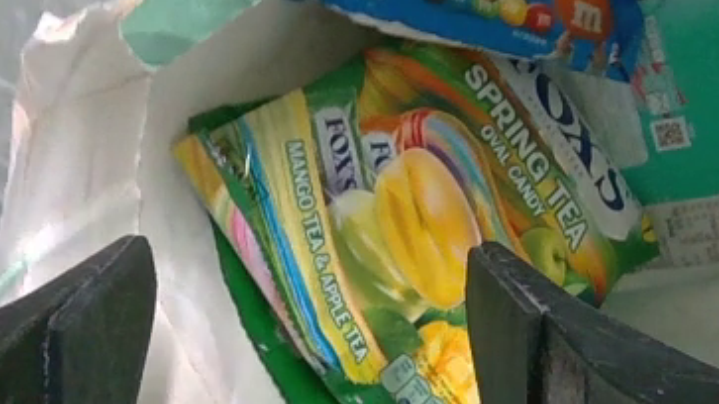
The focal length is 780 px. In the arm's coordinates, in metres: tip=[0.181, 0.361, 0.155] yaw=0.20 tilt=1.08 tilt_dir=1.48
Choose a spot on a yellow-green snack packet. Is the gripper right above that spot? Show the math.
Yellow-green snack packet: pixel (353, 191)
Going straight down, the gripper lands at: (182, 250)
Offset right in the picture ≈ 0.046 m
Offset up in the picture ≈ 0.018 m
Picture right, in the arm's axes = (cos(yaw), sin(yaw)) = (cos(0.20), sin(0.20)) = (0.980, 0.199)
Picture up, in the arm's axes = (-sin(yaw), cos(yaw)) = (-0.199, 0.980)
Move = offset right * picture right + offset up * picture up = 0.046 * (0.980, 0.199) + 0.018 * (-0.199, 0.980) = (0.041, 0.027) m
Target = tip + move = (0.181, 0.361) + (0.041, 0.027) = (0.222, 0.388) m
Distance to move = sqrt(0.041^2 + 0.027^2) = 0.049 m
Lined up (within 0.02 m)? 0.049 >= 0.02, so no
